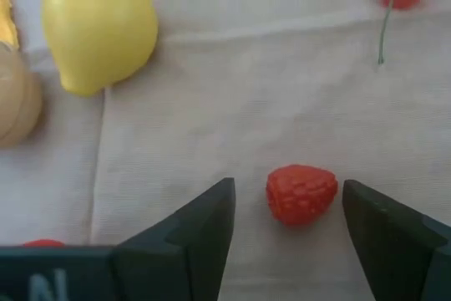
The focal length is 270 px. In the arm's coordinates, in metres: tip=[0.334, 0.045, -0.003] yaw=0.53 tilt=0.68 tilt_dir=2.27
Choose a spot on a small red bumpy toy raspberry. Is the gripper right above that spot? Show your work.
Small red bumpy toy raspberry: at (301, 193)
Where the gripper would land: (291, 196)
Error right in the image ≈ 0.004 m
Error up in the image ≈ 0.000 m
Image right, in the arm's axes = (cos(yaw), sin(yaw)) = (cos(0.53), sin(0.53)) = (0.863, 0.506)
Image up, in the arm's axes = (-sin(yaw), cos(yaw)) = (-0.506, 0.863)
Move = error right * image right + error up * image up = 0.004 * (0.863, 0.506) + 0.000 * (-0.506, 0.863) = (0.003, 0.002) m
Target = tip + move = (0.334, 0.045) + (0.003, 0.002) = (0.337, 0.047) m
Length of the move = sqrt(0.003^2 + 0.002^2) = 0.004 m
Lined up (within 0.02 m)? 0.004 < 0.02, so yes
